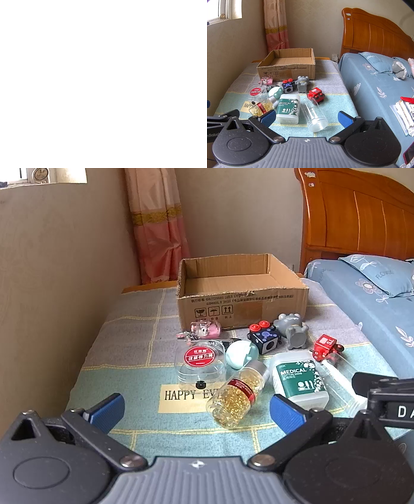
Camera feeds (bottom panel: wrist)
Of point (36,199) and point (290,178), the one farther from the camera is point (290,178).
distance from point (36,199) to point (168,441) is roughly 0.497 m
Point (168,441) has a depth from the camera of 0.253 m.
In this image, the depth of point (312,399) is roughly 0.243 m.
Between point (261,417) and point (252,190), the one lying at greater depth is point (252,190).
In this image, the depth of point (347,440) is roughly 0.062 m.
Point (347,440) and point (290,178) are 1.440 m apart.
